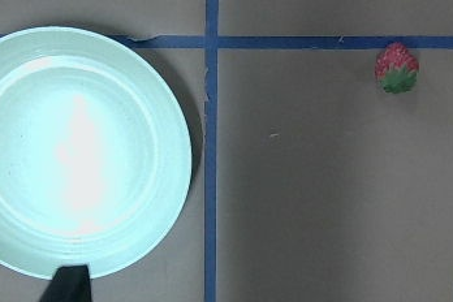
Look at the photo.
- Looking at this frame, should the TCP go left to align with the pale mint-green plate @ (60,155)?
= Yes.
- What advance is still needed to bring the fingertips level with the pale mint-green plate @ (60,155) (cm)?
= 30.8
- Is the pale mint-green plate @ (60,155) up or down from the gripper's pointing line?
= down
